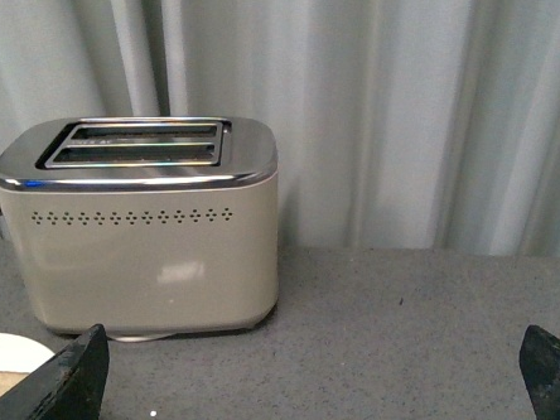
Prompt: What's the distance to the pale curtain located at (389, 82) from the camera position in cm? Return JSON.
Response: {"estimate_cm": 58.4}

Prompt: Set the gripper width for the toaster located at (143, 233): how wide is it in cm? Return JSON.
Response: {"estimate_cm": 23.3}

